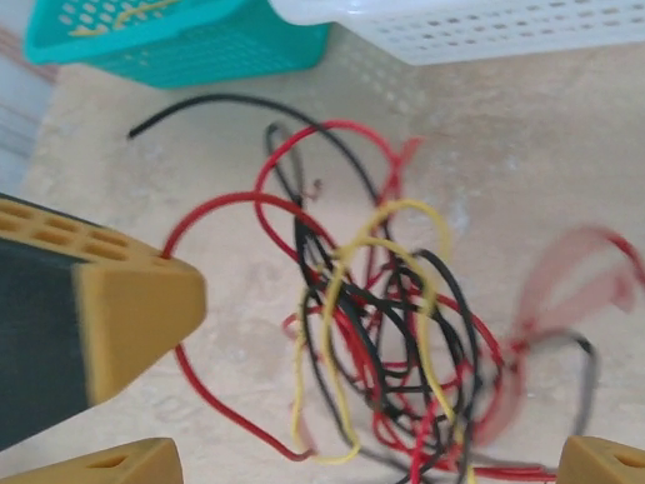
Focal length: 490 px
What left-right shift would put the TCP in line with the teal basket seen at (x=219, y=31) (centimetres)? left by 9.7
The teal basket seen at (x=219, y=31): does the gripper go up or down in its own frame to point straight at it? up
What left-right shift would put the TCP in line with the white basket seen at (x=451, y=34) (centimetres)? right by 4.4
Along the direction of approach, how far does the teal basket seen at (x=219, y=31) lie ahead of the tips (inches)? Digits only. 11.1
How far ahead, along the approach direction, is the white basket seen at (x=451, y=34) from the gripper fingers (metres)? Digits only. 0.231
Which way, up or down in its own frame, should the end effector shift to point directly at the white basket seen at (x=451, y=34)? up
